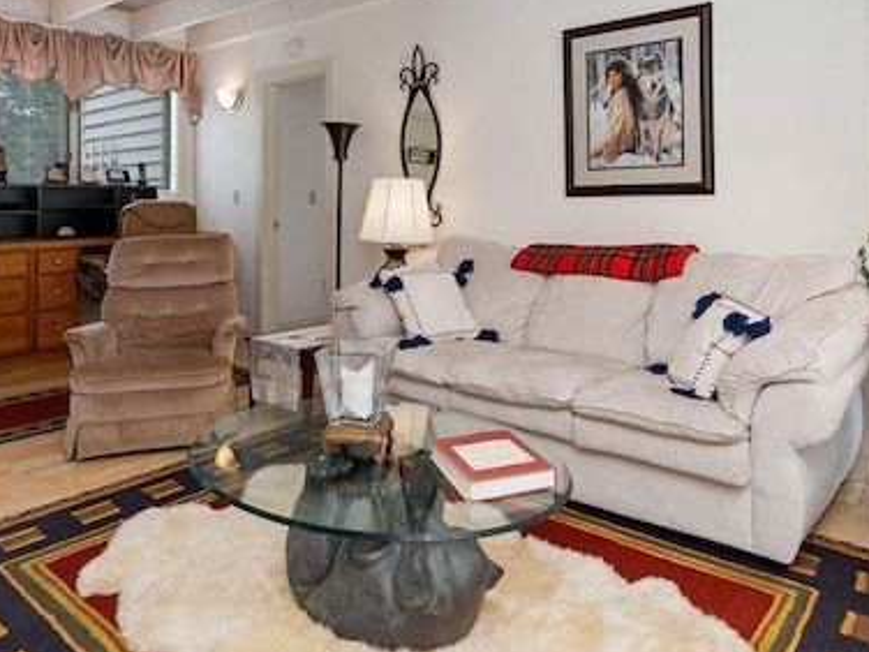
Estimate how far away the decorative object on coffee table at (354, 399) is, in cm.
202.0
